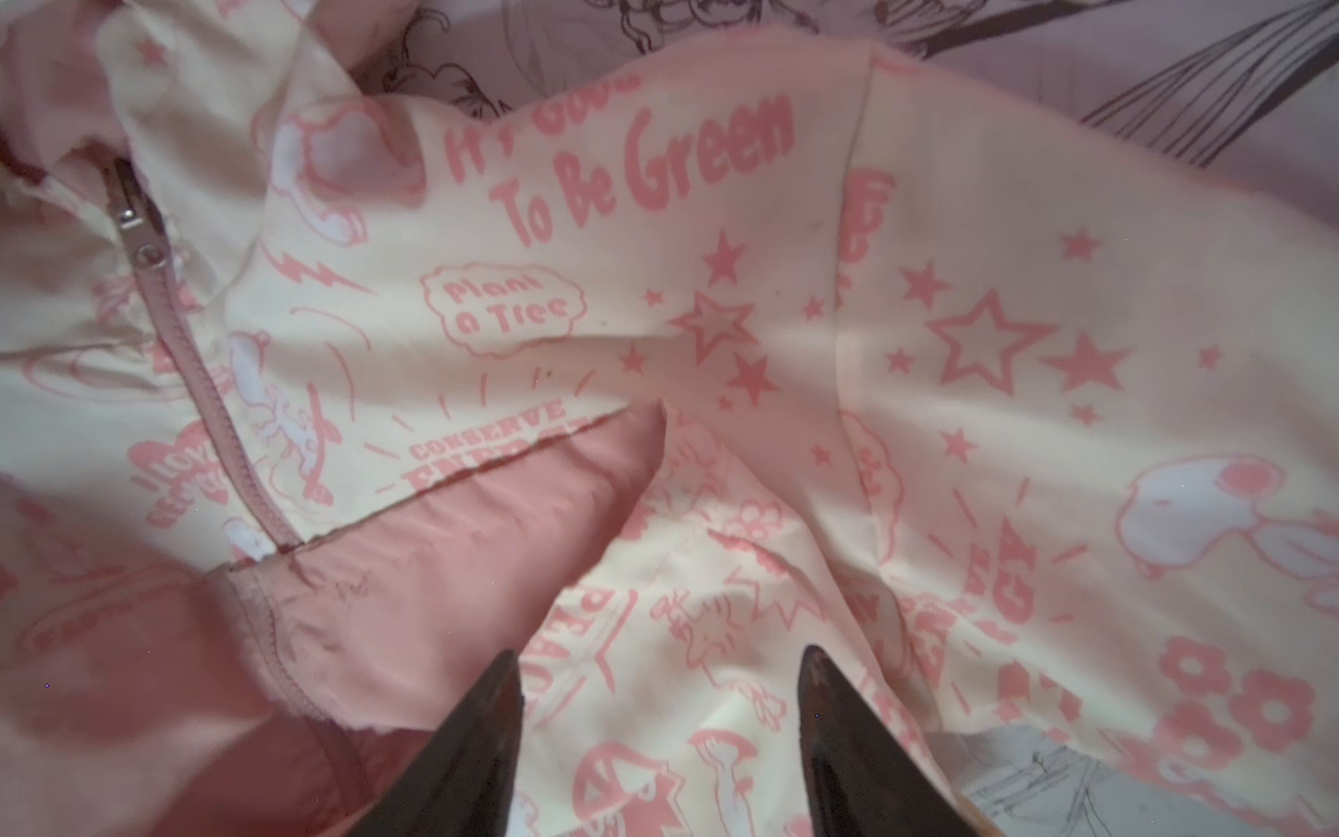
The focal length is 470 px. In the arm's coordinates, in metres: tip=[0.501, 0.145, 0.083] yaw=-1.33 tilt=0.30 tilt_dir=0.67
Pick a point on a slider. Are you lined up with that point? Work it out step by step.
Slider: at (141, 239)
Where the gripper would land: (677, 589)
Offset right in the image ≈ -0.184 m
Offset up in the image ≈ 0.089 m
Image right, in the arm's axes = (cos(yaw), sin(yaw)) = (cos(-1.33), sin(-1.33)) = (0.238, -0.971)
Image up, in the arm's axes = (-sin(yaw), cos(yaw)) = (0.971, 0.238)
Move = offset right * image right + offset up * image up = -0.184 * (0.238, -0.971) + 0.089 * (0.971, 0.238) = (0.043, 0.200) m
Goal = tip + move = (0.501, 0.145) + (0.043, 0.200) = (0.544, 0.345) m
Distance to move = sqrt(0.043^2 + 0.200^2) = 0.205 m
Lined up (within 0.02 m)? 0.205 >= 0.02, so no
